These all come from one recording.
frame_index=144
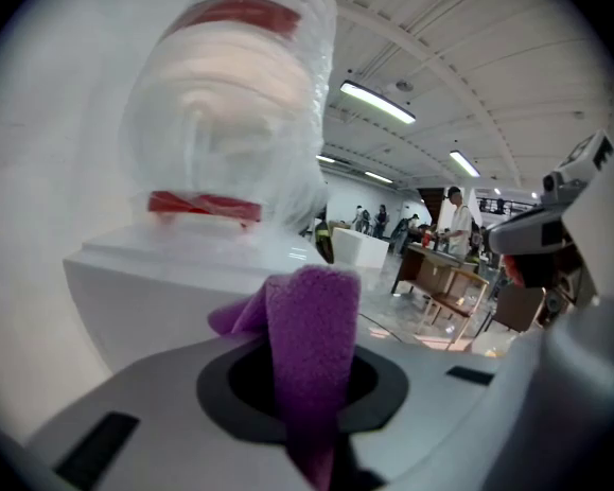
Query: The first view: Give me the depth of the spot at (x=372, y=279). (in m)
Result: 2.4 meters
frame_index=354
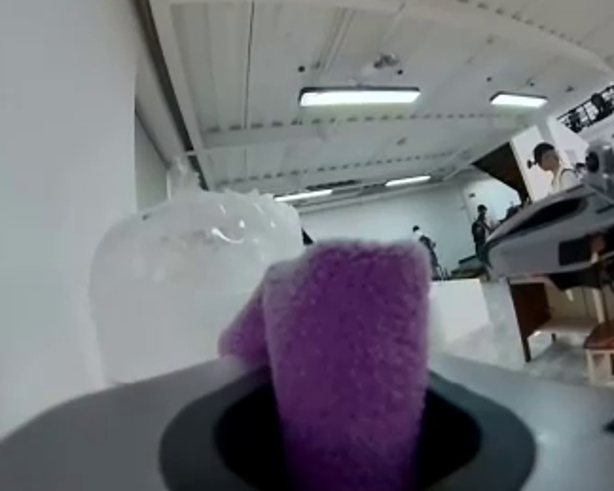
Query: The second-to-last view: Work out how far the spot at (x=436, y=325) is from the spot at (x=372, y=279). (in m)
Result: 1.2 meters
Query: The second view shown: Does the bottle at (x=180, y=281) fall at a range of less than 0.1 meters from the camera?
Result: No
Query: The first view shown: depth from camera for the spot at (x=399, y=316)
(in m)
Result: 1.5 meters
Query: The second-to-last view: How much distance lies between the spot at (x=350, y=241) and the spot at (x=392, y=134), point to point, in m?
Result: 2.4 meters
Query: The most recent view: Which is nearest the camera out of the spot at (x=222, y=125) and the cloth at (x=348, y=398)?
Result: The cloth at (x=348, y=398)
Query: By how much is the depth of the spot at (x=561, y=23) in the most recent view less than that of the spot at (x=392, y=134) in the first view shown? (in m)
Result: 1.1 meters
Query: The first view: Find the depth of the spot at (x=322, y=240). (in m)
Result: 1.3 meters
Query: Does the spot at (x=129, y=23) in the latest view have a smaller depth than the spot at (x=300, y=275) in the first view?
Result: No
